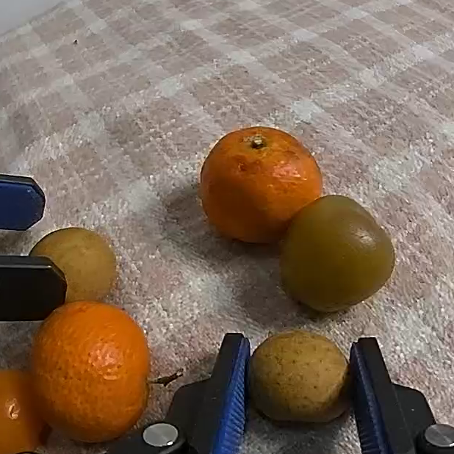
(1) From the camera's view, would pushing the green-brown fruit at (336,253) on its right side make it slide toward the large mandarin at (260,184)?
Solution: Yes
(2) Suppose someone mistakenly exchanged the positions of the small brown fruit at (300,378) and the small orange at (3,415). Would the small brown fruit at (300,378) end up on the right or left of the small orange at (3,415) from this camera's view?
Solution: Left
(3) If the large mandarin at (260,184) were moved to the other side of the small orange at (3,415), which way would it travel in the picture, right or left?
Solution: Left
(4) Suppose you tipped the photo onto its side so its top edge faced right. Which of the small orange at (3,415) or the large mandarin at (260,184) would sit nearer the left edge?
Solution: The small orange
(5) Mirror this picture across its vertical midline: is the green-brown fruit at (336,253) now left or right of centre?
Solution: Left
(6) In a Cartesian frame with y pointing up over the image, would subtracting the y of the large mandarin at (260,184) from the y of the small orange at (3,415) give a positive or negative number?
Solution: Negative
